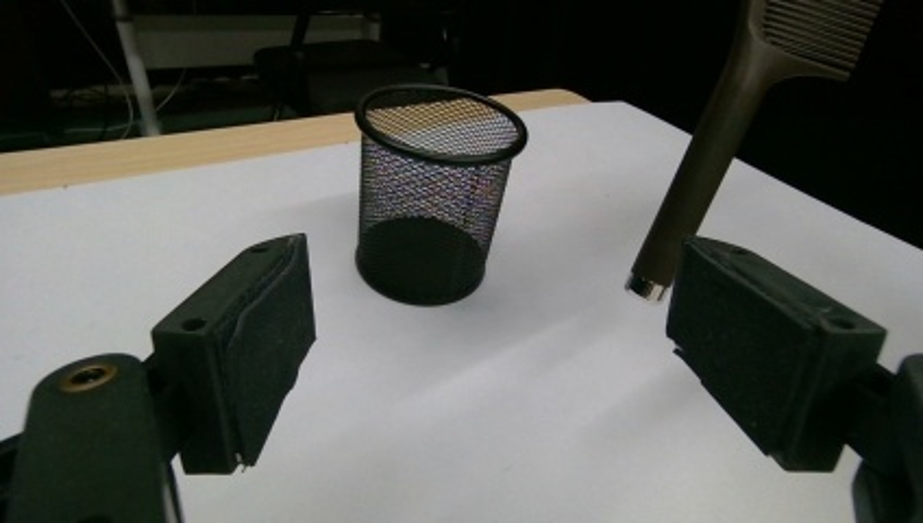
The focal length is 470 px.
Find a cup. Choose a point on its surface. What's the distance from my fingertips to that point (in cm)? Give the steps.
Where the fingertips would meet: at (503, 270), depth ≈ 11.2 cm
Cup: at (442, 136), depth ≈ 28.7 cm
Forward = object depth - fingertip depth = 28.7 - 11.2 = 17.5 cm
Right of the fingertips ≈ -2.1 cm
Down from the fingertips ≈ -7.8 cm
Total distance = √(forward² + right² + down²) = √(17.5² + (-2.1)² + (-7.8)²) = 19.3 cm
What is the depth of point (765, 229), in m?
0.41
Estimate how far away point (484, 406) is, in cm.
23.2
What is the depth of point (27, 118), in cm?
130.8
